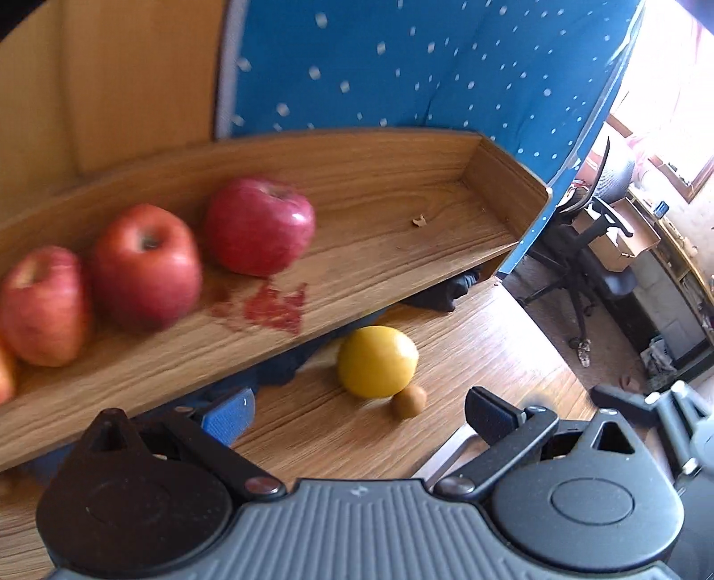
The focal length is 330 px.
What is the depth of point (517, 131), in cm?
31.7
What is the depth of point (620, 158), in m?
1.01
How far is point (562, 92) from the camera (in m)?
0.26
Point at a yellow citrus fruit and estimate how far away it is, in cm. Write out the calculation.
Pixel: (378, 359)
Endpoints: (337, 362), (417, 362)
Size in the image = 417 − 337 = 80 px
True size ≈ 5.9 cm
Depth = focal length × true size / size in the image = 330 × 5.9 / 80 = 24.3 cm
